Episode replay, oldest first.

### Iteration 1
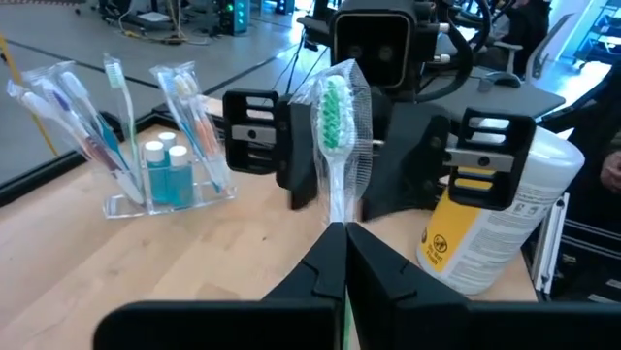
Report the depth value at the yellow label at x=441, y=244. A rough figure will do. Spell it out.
forty-one centimetres
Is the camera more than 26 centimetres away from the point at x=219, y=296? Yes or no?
yes
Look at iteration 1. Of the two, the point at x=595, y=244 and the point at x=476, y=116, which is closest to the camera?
the point at x=476, y=116

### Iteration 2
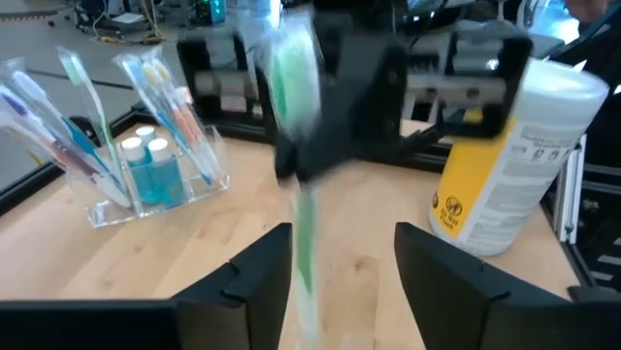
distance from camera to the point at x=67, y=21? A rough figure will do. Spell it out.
four hundred thirty-eight centimetres

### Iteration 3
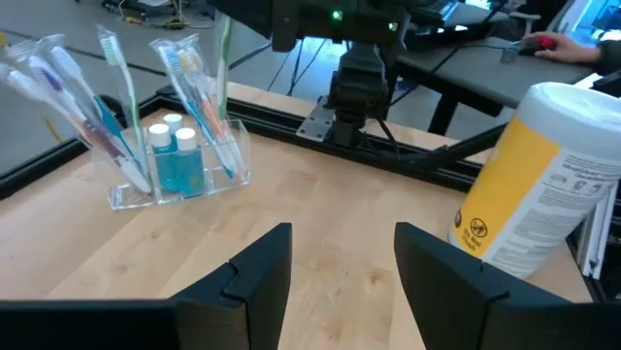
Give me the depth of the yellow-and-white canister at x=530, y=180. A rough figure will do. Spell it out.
thirty centimetres

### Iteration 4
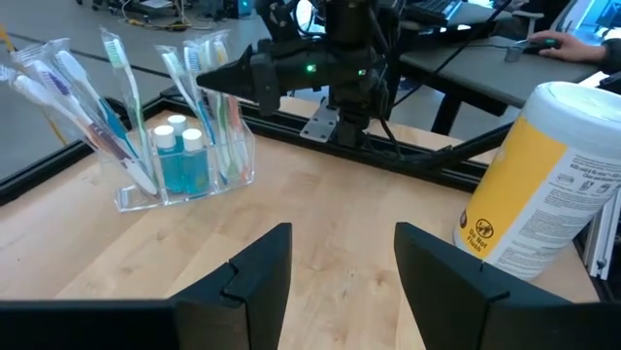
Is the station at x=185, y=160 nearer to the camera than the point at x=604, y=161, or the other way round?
the point at x=604, y=161

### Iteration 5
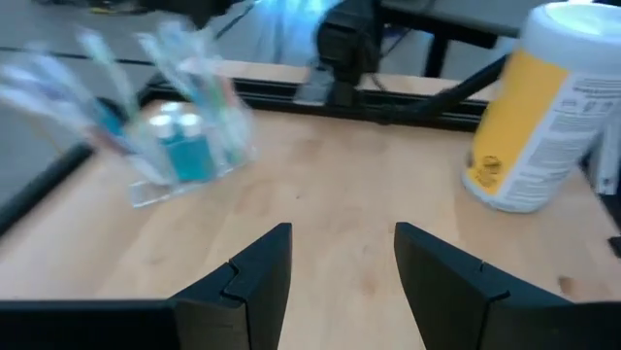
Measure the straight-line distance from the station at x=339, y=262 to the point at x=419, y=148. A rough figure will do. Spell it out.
twenty-four centimetres
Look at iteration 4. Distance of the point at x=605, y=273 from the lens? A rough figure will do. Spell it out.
forty centimetres
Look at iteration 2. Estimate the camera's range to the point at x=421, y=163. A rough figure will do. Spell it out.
fifty-two centimetres
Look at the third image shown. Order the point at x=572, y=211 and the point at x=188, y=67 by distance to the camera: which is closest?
the point at x=572, y=211
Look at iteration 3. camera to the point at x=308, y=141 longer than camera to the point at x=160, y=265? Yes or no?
yes
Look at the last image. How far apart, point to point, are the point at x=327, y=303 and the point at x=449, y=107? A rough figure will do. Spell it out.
thirty-six centimetres
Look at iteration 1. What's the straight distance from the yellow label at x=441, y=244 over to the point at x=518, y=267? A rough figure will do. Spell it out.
seventeen centimetres
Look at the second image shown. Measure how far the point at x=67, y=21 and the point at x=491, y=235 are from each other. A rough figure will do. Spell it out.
five hundred eighty-nine centimetres
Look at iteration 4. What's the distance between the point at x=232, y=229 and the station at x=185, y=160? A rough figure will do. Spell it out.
ten centimetres
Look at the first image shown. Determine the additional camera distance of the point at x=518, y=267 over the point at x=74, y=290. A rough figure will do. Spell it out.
fourteen centimetres
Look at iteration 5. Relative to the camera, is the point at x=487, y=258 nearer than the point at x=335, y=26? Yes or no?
yes
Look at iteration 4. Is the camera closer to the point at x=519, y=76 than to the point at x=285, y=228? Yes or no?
no
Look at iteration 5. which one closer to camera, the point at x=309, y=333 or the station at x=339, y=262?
the point at x=309, y=333
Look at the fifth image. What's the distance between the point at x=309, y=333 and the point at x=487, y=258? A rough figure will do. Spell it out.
twenty-one centimetres
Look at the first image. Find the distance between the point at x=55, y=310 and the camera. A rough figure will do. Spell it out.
thirty-two centimetres
